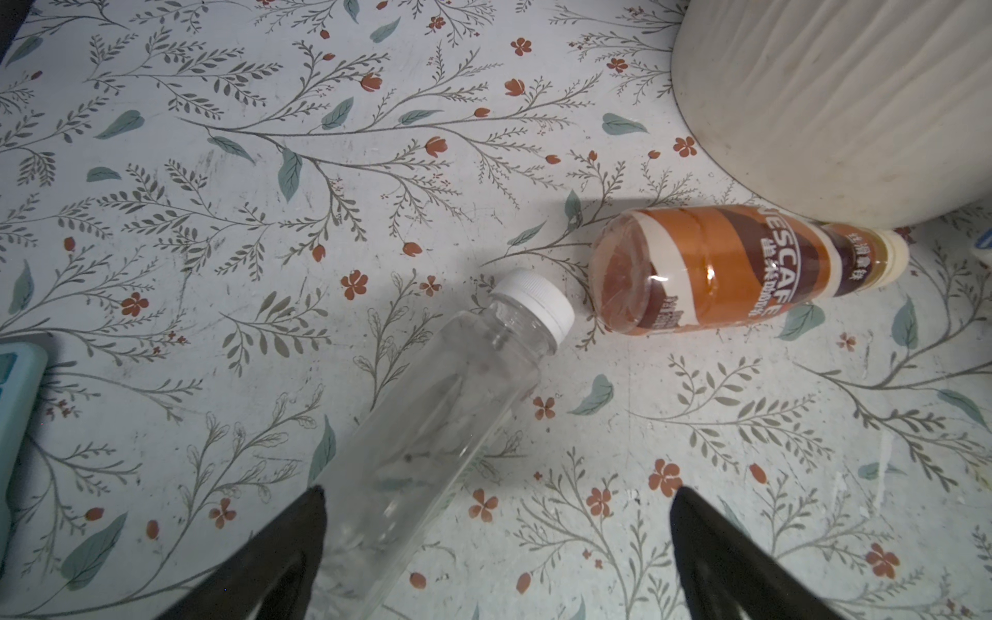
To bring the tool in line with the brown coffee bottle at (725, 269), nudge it right.
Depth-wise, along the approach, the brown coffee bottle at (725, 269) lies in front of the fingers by 7.8 centimeters.
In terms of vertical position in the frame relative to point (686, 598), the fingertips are further up.
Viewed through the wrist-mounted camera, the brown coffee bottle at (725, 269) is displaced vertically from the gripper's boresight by 3.6 centimeters up.
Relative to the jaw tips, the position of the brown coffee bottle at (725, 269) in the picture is higher.
